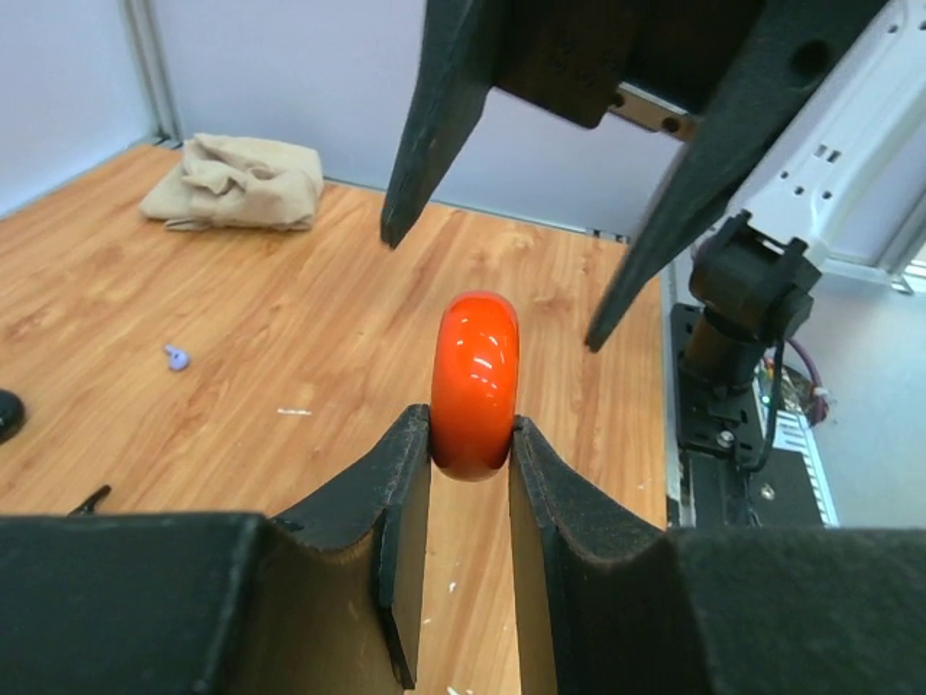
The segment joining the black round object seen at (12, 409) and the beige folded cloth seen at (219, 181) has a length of 12 inches.
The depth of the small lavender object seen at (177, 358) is 18 inches.
